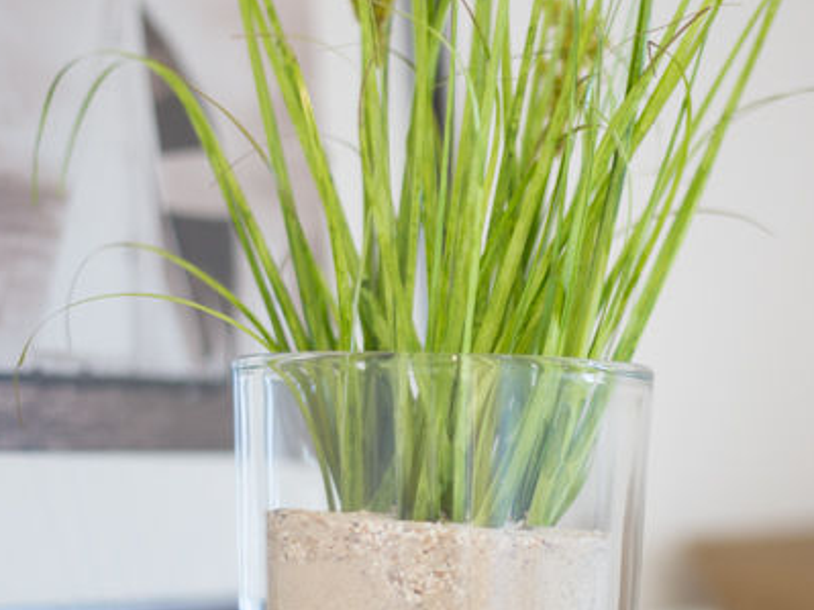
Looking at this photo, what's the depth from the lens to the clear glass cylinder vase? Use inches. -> Around 26.3 inches.
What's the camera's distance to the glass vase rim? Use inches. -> Around 26.5 inches.
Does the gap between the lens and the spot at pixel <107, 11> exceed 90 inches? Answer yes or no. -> No.
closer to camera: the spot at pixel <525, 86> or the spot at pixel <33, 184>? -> The spot at pixel <525, 86>.
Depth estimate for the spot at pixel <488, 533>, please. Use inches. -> Around 26.4 inches.
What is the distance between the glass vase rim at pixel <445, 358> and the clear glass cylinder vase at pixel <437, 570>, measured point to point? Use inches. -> Around 2.3 inches.
